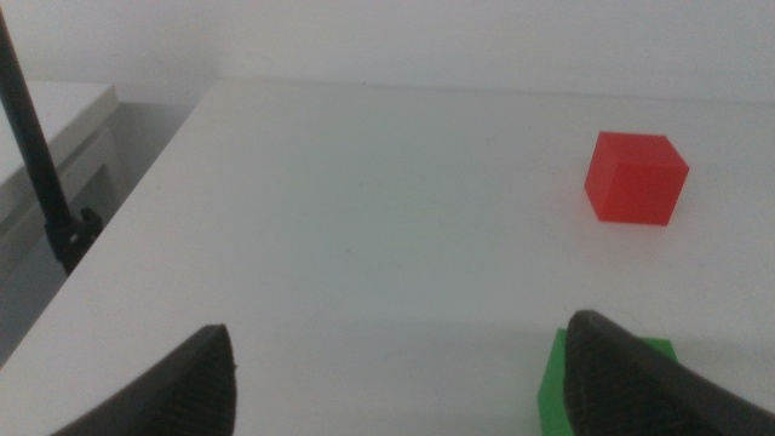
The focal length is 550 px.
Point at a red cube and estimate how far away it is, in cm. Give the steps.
Position in the image: (636, 178)
Endpoints: (586, 175), (684, 182)
Apparent size = sqrt((684 - 586)**2 + (182 - 175)**2) = 98 px
Actual size ~ 7.5 cm
Depth = focal length * actual size / apparent size = 550 * 7.5 / 98 = 42.1 cm
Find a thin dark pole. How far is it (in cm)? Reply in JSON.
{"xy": [35, 158], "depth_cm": 42.8}
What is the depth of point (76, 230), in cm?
45.9
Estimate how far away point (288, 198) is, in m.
0.437
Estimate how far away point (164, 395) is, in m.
0.087
